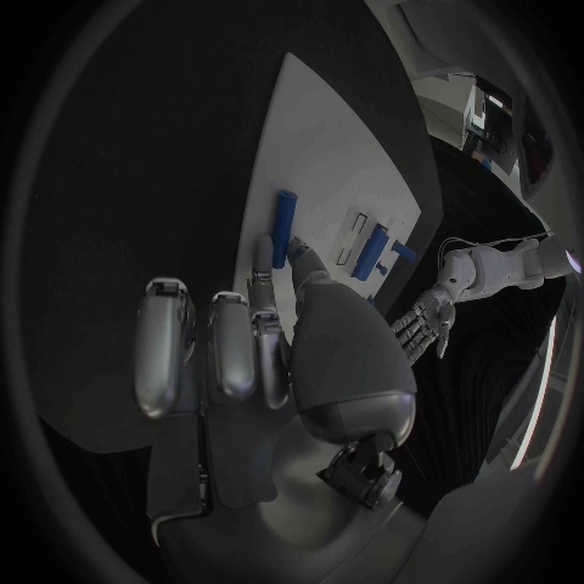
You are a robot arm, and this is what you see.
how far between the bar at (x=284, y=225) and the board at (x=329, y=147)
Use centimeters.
7
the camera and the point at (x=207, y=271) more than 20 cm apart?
no
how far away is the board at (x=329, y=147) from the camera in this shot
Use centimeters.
11
